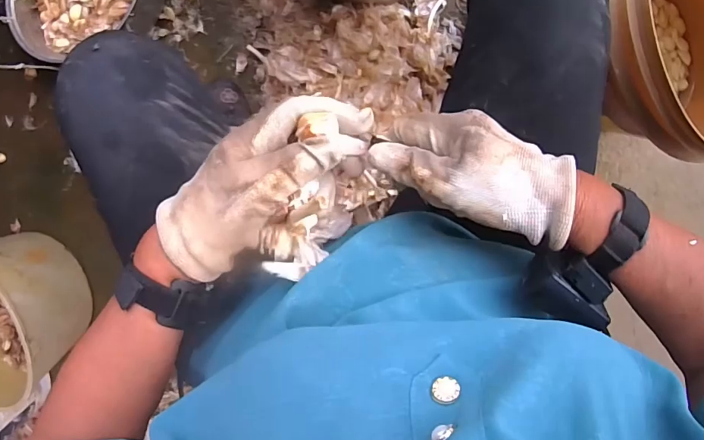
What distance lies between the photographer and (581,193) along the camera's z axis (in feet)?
0.85

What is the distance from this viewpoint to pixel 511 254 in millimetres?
338

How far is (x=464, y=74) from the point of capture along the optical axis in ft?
1.27

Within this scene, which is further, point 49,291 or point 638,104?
point 49,291

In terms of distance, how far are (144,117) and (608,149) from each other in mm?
793

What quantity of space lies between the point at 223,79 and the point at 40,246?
504 millimetres

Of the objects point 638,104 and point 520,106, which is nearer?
point 520,106

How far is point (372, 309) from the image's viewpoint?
11.81 inches

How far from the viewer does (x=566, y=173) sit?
0.26 m

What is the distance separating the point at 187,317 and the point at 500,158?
9.13 inches

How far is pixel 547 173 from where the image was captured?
0.864 ft

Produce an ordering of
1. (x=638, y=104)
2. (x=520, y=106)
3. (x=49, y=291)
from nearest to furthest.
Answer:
(x=520, y=106)
(x=638, y=104)
(x=49, y=291)

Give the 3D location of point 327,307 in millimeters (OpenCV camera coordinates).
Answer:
(-15, 58, 305)

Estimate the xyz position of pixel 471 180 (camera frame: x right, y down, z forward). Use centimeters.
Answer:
(7.1, -2.2, 26.8)

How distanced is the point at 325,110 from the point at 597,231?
0.620ft

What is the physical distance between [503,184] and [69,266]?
33.10 inches

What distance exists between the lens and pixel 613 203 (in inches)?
10.02

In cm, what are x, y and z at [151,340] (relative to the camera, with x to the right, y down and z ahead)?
(-13.2, 8.4, 28.7)

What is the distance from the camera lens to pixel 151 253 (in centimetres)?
28.4

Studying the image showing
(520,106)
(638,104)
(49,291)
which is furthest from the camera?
(49,291)

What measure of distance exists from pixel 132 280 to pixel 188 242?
51mm

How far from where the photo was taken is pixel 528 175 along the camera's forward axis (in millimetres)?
263
